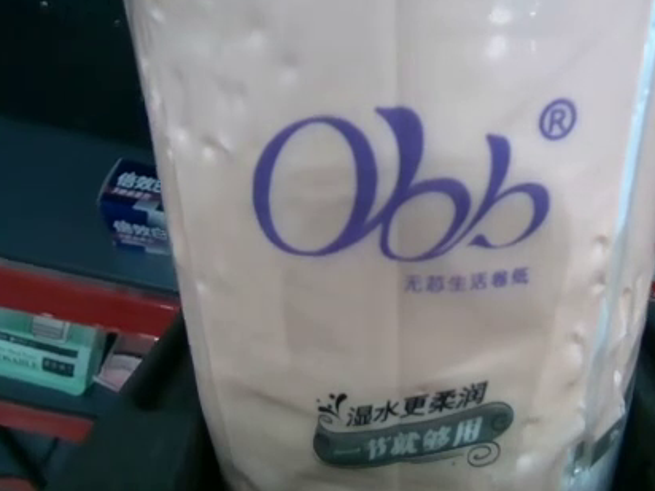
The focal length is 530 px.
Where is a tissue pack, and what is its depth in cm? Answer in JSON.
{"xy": [396, 228], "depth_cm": 6.0}
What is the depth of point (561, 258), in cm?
6.4
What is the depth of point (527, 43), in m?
0.053
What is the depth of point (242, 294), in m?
0.068
